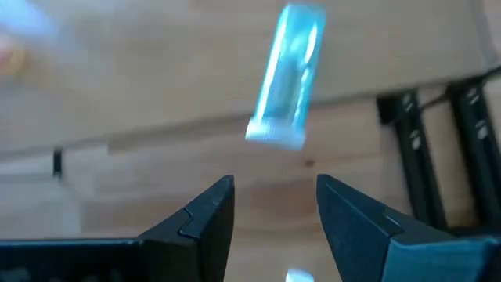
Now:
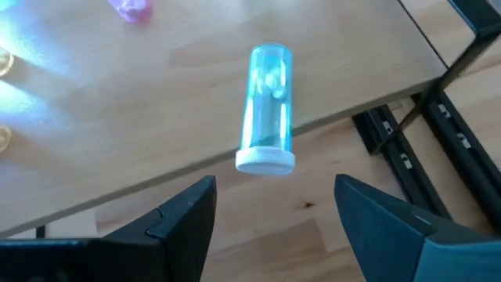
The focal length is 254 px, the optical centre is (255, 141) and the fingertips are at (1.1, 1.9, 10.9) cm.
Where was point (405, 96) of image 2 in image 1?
[436, 84]
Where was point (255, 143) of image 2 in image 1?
[269, 113]
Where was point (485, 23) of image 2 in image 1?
out of view
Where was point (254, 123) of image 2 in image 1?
[271, 92]
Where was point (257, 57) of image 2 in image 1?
[287, 17]
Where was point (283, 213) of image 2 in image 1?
[285, 167]
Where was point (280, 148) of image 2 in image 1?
[292, 126]
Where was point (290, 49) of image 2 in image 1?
[323, 10]
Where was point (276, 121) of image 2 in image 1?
[294, 93]
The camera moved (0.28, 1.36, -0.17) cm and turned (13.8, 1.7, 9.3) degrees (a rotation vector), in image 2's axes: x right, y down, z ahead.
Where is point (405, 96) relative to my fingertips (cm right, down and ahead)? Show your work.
In image 1: (436, 84)
Lens distortion: small
Without the rotation = (436, 84) rotated by (-13.8, -1.7, -9.3) degrees = (413, 120)
Shift in y = 120 − 96 = 24 px
Pixels from centre = 120 − 141 = -21 px
Depth = (focal length × move down − pixels from centre × move ahead) ÷ shift = (254 × 1.36 − (-21) × (-0.17)) ÷ 24 = (345.44 − 3.57) ÷ 24 = 341.87 ÷ 24 = 14.2 cm
Right of the camera = (x − centre x) × depth ÷ focal length = (405 − 255) × 14.2 ÷ 254 = 8.4 cm
Down from the camera = (y − centre y) × depth ÷ focal length = (96 − 141) × 14.2 ÷ 254 = -2.5 cm
Offset = (right, down, depth) − fingertips = (8.4, -2.5, 14.2) − (1.1, 1.9, 10.9) = (7.3, -4.4, 3.3) cm
Between the fingers? no
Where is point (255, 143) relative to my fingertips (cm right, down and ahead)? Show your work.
In image 1: (269, 113)
Lens distortion: small
Without the rotation = (269, 113) rotated by (-13.8, -1.7, -9.3) degrees = (262, 173)
Shift in y = 173 − 143 = 30 px
Pixels from centre = 173 − 141 = 32 px
Depth = (focal length × move down − pixels from centre × move ahead) ÷ shift = (254 × 1.36 − 32 × (-0.17)) ÷ 30 = (345.44 − (-5.44)) ÷ 30 = 350.88 ÷ 30 = 11.7 cm
Right of the camera = (x − centre x) × depth ÷ focal length = (255 − 255) × 11.7 ÷ 254 = 0.0 cm
Down from the camera = (y − centre y) × depth ÷ focal length = (143 − 141) × 11.7 ÷ 254 = 0.1 cm
Offset = (right, down, depth) − fingertips = (0.0, 0.1, 11.7) − (1.1, 1.9, 10.9) = (-1.1, -1.8, 0.8) cm
Between the fingers? maybe
